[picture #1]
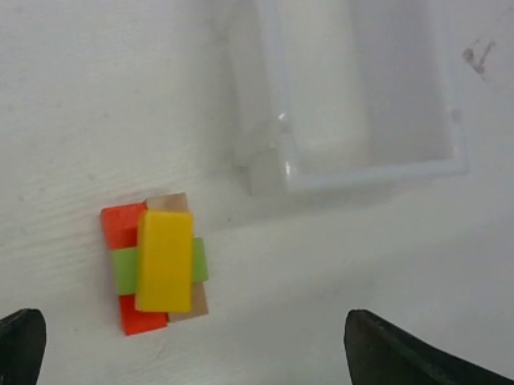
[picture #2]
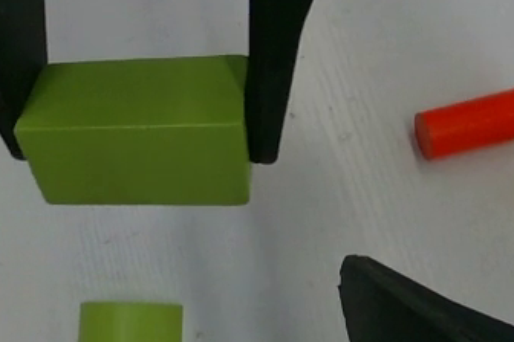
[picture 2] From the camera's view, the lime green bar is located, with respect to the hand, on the left.
